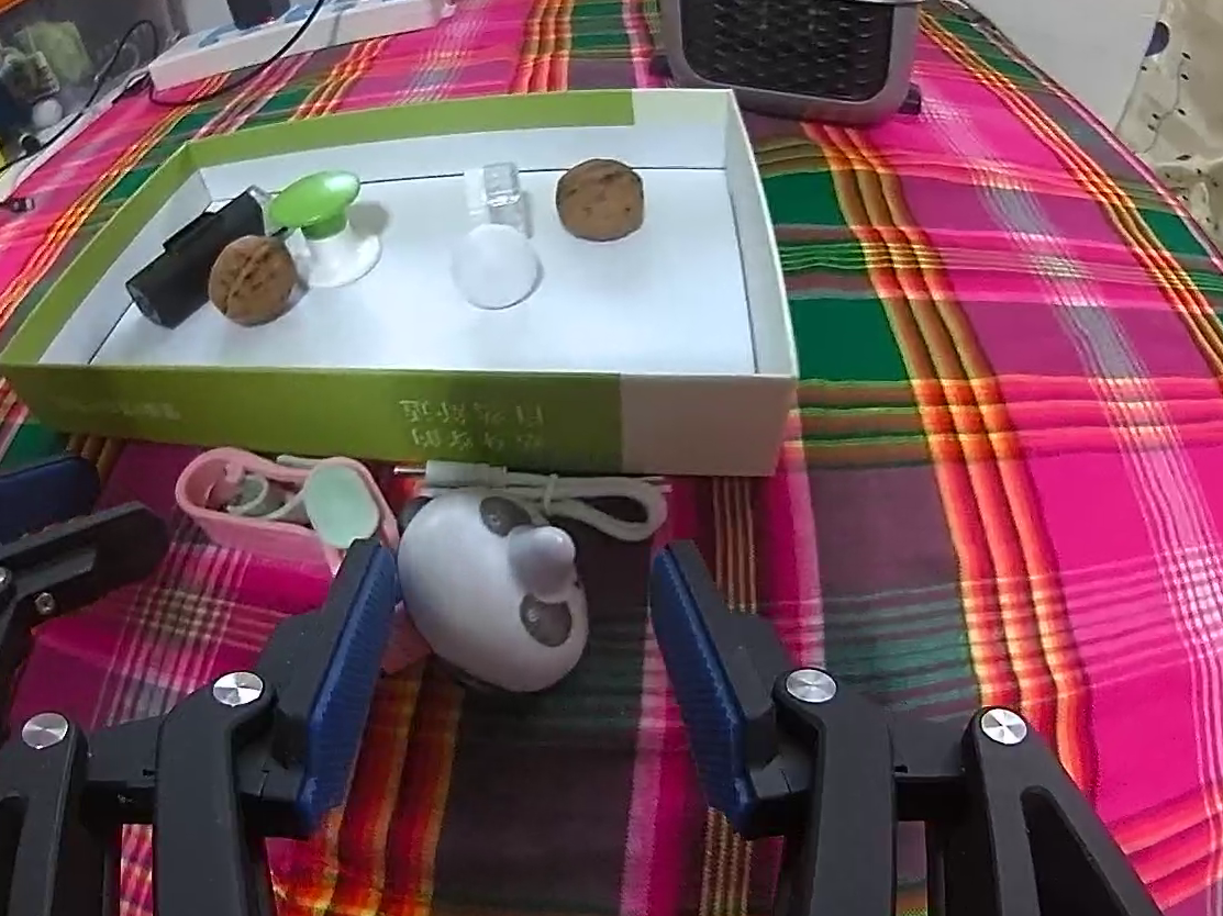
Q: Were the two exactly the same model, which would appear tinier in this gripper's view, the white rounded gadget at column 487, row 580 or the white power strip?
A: The white power strip.
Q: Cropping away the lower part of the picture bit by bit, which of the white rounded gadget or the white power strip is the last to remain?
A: The white power strip.
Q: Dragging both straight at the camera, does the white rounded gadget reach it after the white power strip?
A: No.
